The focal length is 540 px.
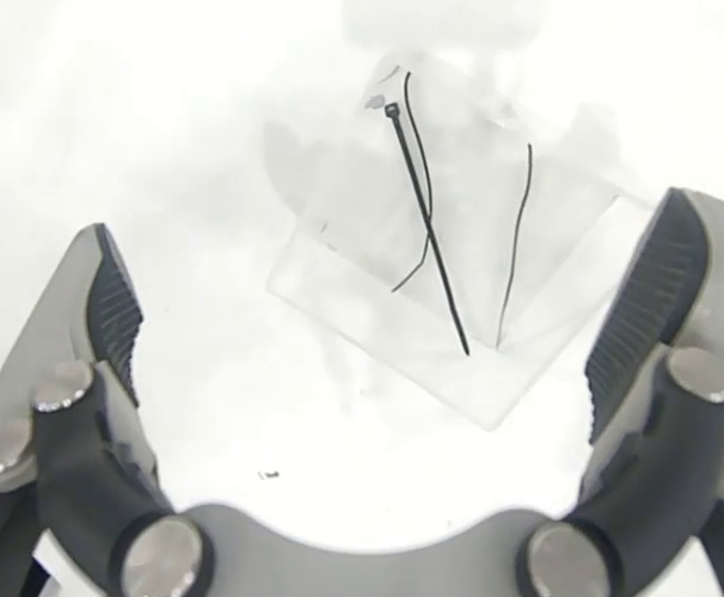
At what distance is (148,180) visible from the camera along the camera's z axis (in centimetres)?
22.8

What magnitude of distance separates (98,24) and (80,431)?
183 mm

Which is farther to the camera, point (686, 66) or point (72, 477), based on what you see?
point (686, 66)

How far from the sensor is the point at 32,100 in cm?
22.3

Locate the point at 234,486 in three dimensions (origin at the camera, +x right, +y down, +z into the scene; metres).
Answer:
(-0.065, 0.092, 0.301)

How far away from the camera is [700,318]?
79 millimetres

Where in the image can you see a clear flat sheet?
[503, 375]

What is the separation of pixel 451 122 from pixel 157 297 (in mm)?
161

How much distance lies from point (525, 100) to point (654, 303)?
0.351 ft

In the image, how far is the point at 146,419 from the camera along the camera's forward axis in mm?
297

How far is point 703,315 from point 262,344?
0.653ft

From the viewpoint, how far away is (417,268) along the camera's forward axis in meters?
0.212

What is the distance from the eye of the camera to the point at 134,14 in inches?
7.57

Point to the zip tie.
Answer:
(428,235)

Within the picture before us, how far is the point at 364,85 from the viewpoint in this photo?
18.2cm

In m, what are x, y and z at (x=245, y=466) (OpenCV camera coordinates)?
(-0.058, 0.080, 0.292)

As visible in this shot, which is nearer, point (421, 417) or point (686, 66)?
point (686, 66)

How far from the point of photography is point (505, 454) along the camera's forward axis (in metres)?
0.243

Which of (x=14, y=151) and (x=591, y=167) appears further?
(x=14, y=151)
